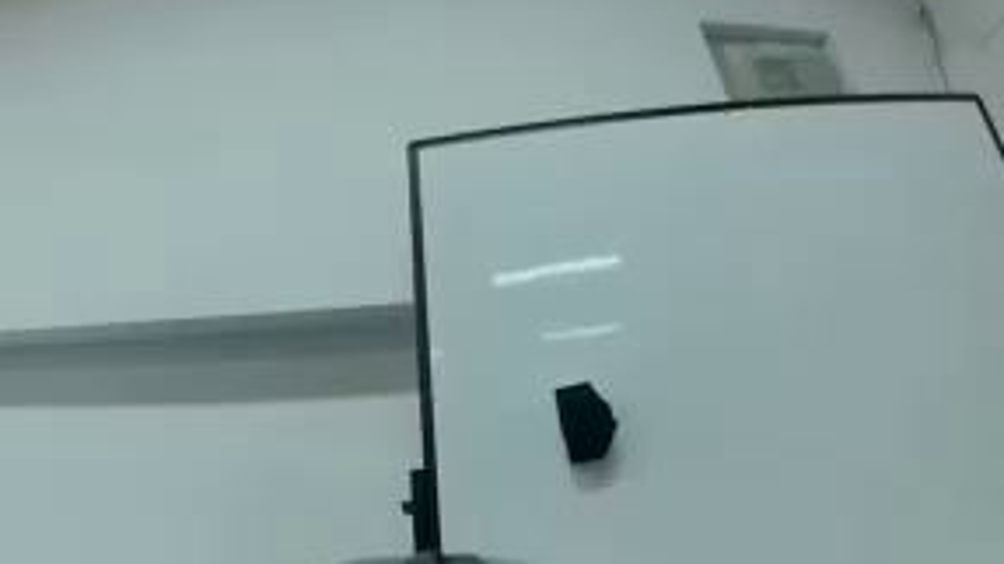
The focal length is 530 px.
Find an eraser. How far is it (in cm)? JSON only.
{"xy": [589, 418], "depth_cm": 72.0}
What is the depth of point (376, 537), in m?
1.015
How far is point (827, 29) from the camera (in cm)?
135.5
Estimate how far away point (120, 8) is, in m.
1.362
